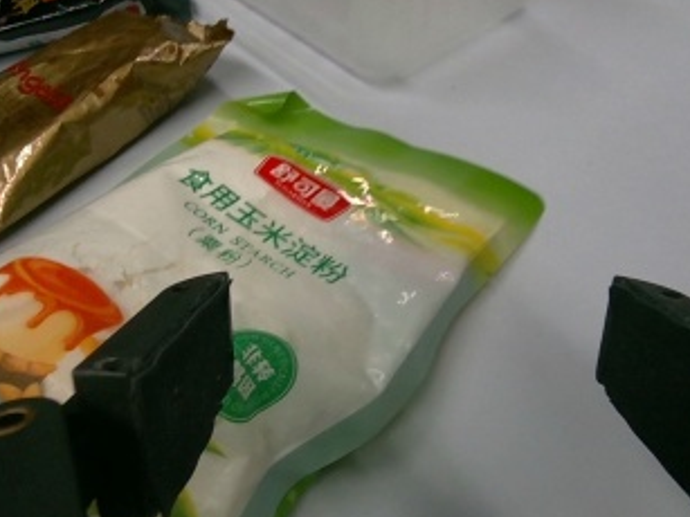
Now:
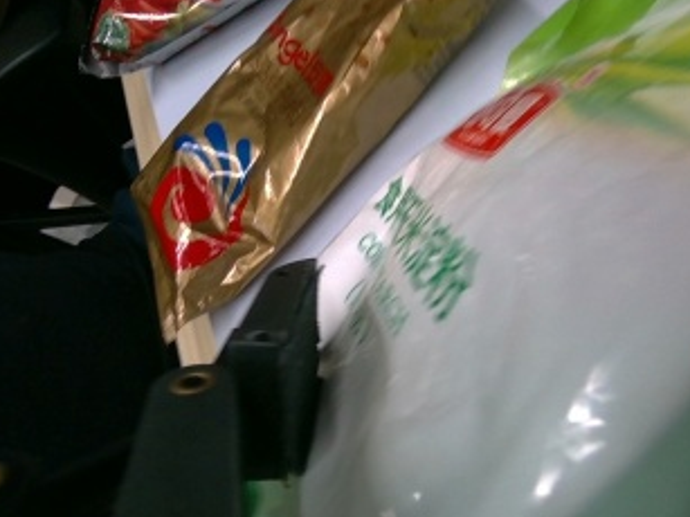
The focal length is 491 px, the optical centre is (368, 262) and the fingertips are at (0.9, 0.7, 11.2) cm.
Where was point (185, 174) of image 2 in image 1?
out of view
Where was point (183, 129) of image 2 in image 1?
out of view
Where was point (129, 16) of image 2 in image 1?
out of view
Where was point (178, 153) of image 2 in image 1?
out of view
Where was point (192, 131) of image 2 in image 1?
out of view
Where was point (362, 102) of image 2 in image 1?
[96, 121]
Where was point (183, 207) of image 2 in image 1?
out of view
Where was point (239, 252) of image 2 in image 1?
out of view
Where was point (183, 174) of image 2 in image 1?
out of view
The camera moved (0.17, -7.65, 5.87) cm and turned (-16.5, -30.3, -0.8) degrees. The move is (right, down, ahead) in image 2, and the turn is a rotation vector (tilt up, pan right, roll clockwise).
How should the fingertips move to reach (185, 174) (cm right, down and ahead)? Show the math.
Same point in image 1: out of view, so can't triangulate
Depth ≈ 19.0 cm
Right of the camera = (x − centre x) × depth ÷ focal length = (185 − 368) × 19.0 ÷ 491 = -7.1 cm
Down from the camera = (y − centre y) × depth ÷ focal length = (174 − 262) × 19.0 ÷ 491 = -3.4 cm
From the fingertips = (right, down, depth) − fingertips = (-7.1, -3.4, 19.0) − (0.9, 0.7, 11.2) = (-8.0, -4.1, 7.8) cm
If I closed now, would that point be between the fingertips? no
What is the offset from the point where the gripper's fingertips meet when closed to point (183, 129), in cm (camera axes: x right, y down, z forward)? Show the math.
Same point in image 1: out of view, so can't triangulate
Depth ≈ 20.1 cm
Right of the camera = (x − centre x) × depth ÷ focal length = (183 − 368) × 20.1 ÷ 491 = -7.6 cm
Down from the camera = (y − centre y) × depth ÷ focal length = (129 − 262) × 20.1 ÷ 491 = -5.4 cm
From the fingertips = (right, down, depth) − fingertips = (-7.6, -5.4, 20.1) − (0.9, 0.7, 11.2) = (-8.5, -6.1, 8.9) cm
If I closed now, would that point be between the fingertips? no
